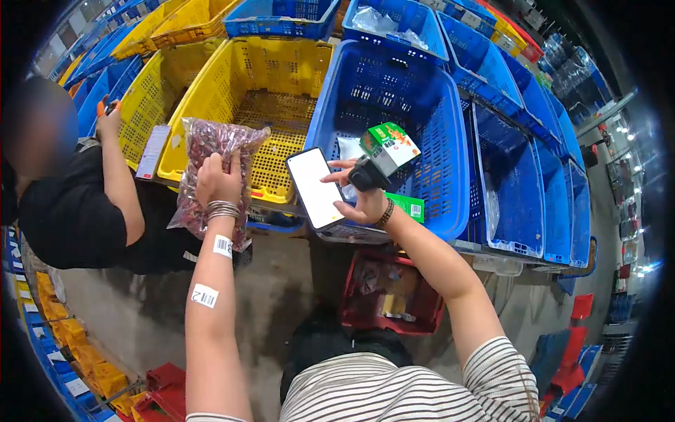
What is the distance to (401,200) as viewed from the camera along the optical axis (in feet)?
1.88

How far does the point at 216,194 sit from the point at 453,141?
617 millimetres

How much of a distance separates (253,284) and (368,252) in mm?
757

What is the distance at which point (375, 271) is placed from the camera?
126.3 cm

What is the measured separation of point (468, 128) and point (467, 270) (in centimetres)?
57.9

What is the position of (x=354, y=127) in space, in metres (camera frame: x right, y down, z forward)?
(0.102, -0.316, 0.807)

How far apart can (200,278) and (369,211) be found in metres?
0.29

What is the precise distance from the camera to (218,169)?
13.31 inches

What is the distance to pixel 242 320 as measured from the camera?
4.012 feet

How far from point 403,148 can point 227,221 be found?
0.59 m

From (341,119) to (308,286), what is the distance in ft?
3.27

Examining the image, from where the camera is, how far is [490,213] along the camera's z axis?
79.3 cm

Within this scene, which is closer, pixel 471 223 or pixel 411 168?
pixel 471 223

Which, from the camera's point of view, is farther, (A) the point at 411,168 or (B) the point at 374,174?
(A) the point at 411,168

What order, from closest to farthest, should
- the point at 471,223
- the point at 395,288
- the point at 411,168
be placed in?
1. the point at 471,223
2. the point at 411,168
3. the point at 395,288

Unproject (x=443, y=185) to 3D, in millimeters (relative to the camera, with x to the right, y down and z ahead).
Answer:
(336, -65, 569)

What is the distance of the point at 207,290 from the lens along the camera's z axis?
259mm

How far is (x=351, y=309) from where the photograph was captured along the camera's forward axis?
128.3 centimetres

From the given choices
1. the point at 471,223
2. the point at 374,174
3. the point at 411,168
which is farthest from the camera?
the point at 411,168

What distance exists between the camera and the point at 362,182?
0.33 m

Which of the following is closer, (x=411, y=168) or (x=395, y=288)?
(x=411, y=168)

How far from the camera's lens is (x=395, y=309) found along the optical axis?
128.1cm

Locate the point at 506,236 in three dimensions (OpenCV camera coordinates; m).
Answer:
(0.757, 0.123, 0.689)
